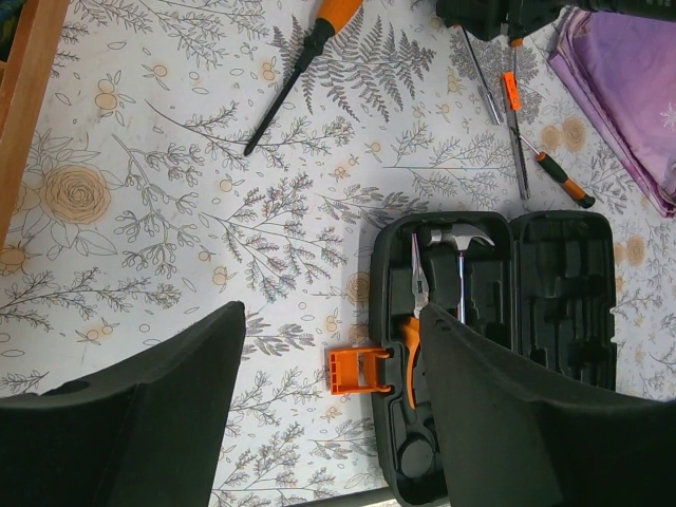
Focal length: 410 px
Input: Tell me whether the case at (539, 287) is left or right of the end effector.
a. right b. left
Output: a.
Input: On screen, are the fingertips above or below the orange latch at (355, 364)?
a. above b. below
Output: a.
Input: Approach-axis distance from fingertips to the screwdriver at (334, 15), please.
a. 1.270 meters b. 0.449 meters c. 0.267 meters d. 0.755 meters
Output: c.
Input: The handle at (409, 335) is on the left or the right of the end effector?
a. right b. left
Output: a.
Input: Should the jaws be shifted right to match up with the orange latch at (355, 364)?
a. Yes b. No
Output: a.
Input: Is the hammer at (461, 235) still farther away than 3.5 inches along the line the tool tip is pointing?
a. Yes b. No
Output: a.
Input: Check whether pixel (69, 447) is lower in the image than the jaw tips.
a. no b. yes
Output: b.
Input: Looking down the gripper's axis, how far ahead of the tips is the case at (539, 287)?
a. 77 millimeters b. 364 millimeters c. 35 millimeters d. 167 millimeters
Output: d.
